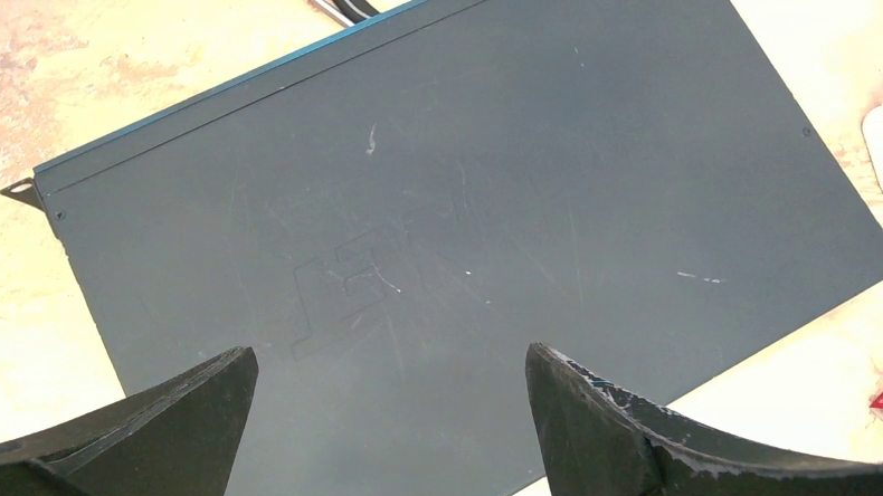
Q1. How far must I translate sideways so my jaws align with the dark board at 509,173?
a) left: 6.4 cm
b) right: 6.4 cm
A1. b) right: 6.4 cm

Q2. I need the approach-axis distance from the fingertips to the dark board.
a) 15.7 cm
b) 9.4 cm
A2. a) 15.7 cm

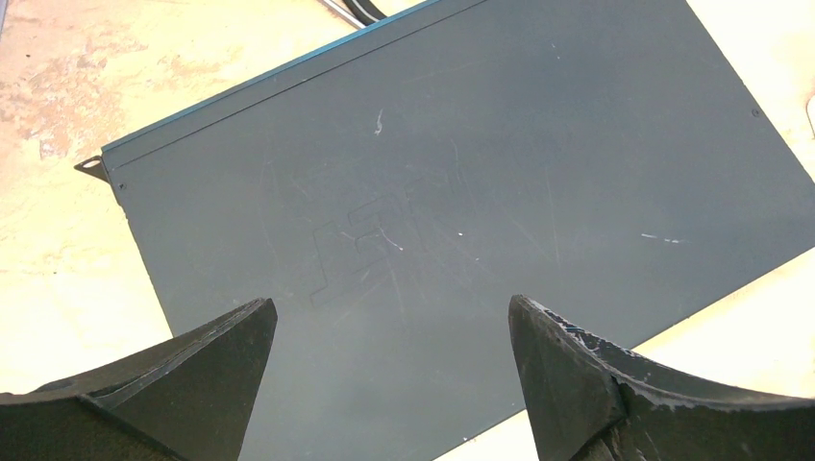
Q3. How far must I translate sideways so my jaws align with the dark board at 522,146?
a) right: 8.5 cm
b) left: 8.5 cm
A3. a) right: 8.5 cm

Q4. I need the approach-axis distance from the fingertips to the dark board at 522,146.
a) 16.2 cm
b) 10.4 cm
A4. a) 16.2 cm

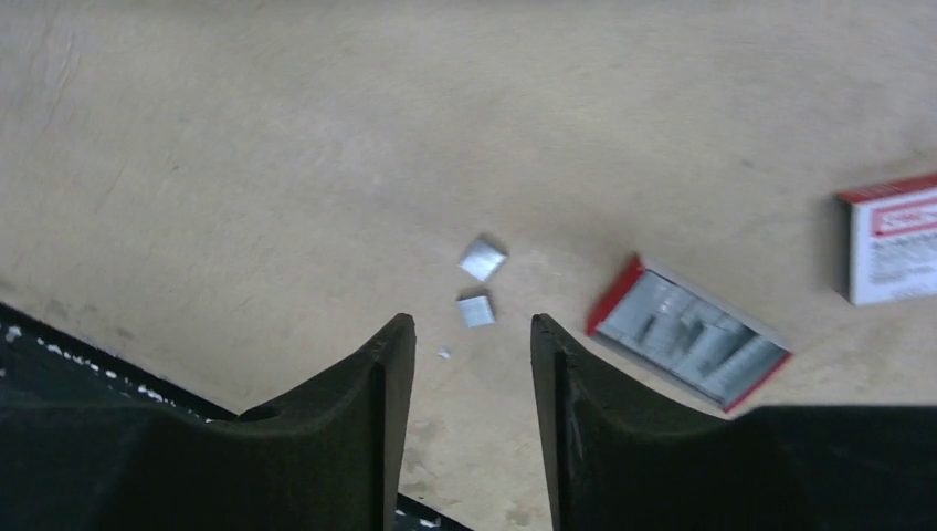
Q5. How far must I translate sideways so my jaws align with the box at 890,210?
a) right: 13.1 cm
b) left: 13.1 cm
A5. a) right: 13.1 cm

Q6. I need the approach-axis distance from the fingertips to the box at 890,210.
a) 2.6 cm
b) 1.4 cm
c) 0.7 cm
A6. a) 2.6 cm

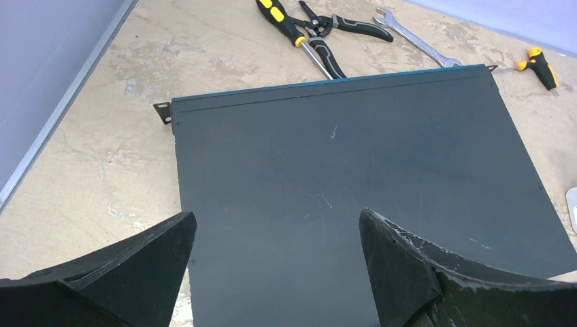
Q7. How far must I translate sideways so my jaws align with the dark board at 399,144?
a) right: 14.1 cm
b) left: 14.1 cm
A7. a) right: 14.1 cm

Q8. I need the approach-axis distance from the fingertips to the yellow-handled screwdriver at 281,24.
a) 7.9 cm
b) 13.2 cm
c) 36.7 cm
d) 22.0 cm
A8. c) 36.7 cm

